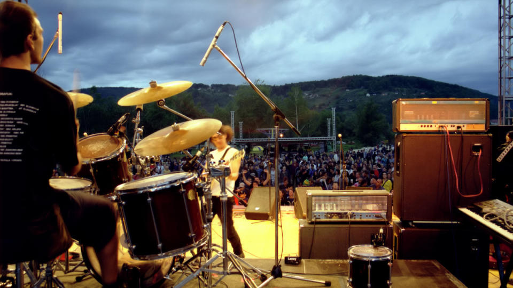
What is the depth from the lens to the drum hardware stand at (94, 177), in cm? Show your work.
Opposite edges: (90, 162), (98, 193)
Actual span across the view ≈ 26.6 cm
Apparent span = sqrt((98 - 90)^2 + (193 - 162)^2) = 32 px
Focal length ≈ 340 px
Distance from the camera = focal length * actual span / apparent span = 340 * 26.6 / 32 = 282.6 cm
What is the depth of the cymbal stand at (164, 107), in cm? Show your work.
Opposite edges: (157, 101), (192, 119)
Actual span across the view ≈ 37.9 cm
Apparent span = sqrt((192 - 157)^2 + (119 - 101)^2) = 39 px
Distance from the camera = focal length * actual span / apparent span = 340 * 37.9 / 39 = 330.4 cm
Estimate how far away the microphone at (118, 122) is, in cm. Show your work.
Opposite edges: (130, 113), (109, 134)
Actual span across the view ≈ 26.1 cm
Apparent span = sqrt((130 - 109)^2 + (134 - 113)^2) = 30 px
Distance from the camera = focal length * actual span / apparent span = 340 * 26.1 / 30 = 295.8 cm
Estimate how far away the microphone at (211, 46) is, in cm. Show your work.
Opposite edges: (224, 21), (201, 66)
Actual span across the view ≈ 35.7 cm
Apparent span = sqrt((224 - 201)^2 + (66 - 21)^2) = 51 px
Distance from the camera = focal length * actual span / apparent span = 340 * 35.7 / 51 = 238.0 cm
